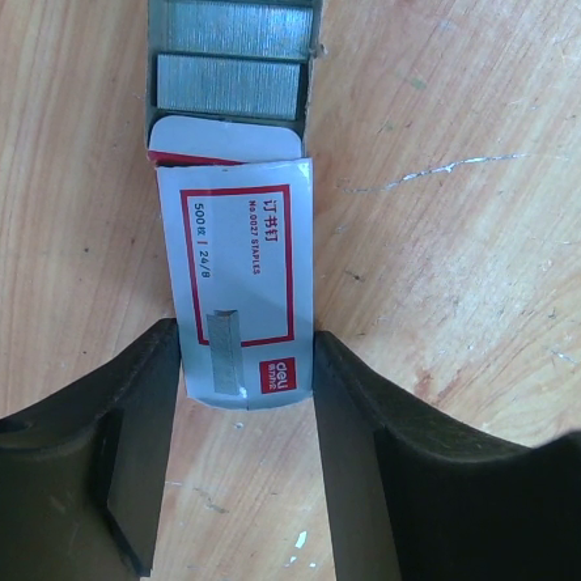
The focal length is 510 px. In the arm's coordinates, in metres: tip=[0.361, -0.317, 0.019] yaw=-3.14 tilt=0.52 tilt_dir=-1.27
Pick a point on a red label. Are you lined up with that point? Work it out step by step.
Red label: at (279, 377)
Going straight down, the gripper lands at: (245, 335)
Gap right in the picture ~ 0.012 m
Gap up in the picture ~ -0.006 m
Picture right, in the arm's axes = (cos(yaw), sin(yaw)) = (cos(-3.14), sin(-3.14)) = (-1.000, -0.002)
Picture up, in the arm's axes = (-sin(yaw), cos(yaw)) = (0.002, -1.000)
Move = gap right * picture right + gap up * picture up = 0.012 * (-1.000, -0.002) + (-0.006) * (0.002, -1.000) = (-0.012, 0.006) m
Target = tip + move = (0.361, -0.317) + (-0.012, 0.006) = (0.349, -0.311) m
Distance to move = sqrt((-0.012)**2 + 0.006**2) = 0.013 m
Lined up (within 0.02 m)? 0.013 < 0.02, so yes
